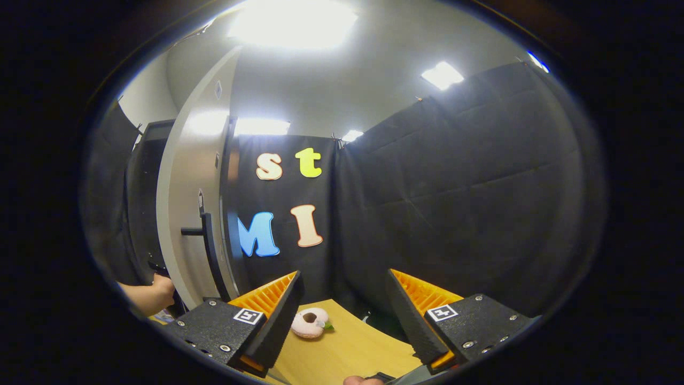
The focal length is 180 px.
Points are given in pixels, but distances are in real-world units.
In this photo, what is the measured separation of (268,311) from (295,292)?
43 millimetres

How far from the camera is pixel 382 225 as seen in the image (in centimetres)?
90.7

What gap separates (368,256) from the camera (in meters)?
0.937

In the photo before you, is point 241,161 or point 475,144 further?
point 241,161

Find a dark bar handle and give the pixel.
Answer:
(208, 239)

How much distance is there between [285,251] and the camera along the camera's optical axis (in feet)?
3.012

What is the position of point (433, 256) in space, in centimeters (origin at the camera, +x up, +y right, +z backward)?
(-28.9, 38.4, -61.2)

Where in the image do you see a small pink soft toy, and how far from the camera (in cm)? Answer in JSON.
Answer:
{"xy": [310, 322], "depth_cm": 46.8}

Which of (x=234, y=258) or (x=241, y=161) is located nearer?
(x=234, y=258)

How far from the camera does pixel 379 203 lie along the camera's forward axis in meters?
0.942

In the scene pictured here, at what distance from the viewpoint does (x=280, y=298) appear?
9.4 cm

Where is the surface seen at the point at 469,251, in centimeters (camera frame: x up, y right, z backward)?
(-23.2, 47.8, -48.4)

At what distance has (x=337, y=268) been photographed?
100.7 centimetres

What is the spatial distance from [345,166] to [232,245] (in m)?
1.000

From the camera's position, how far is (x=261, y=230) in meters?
0.900

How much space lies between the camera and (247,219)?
883 mm

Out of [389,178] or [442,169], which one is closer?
[442,169]

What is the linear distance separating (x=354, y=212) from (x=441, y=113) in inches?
32.46

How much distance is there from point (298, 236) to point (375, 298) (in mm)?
634
